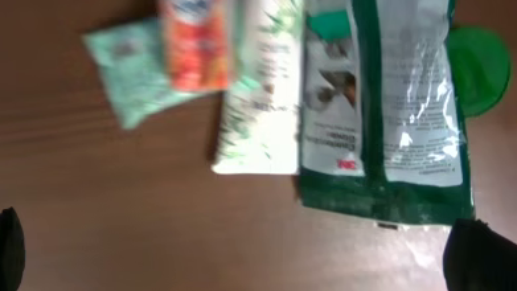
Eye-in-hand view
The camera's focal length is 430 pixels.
find the forward offset of the pale green wipes pack @ (126, 46) from the fingertips along the gripper's pointing direction
I need it in cm.

24.3 cm

Figure out the distance from the fingertips to the orange packet @ (196, 7). I need it in cm.

22.6 cm

Lateral offset, tool tip to the pale green wipes pack @ (126, 46)? I need it in cm.

Left: 7.7 cm

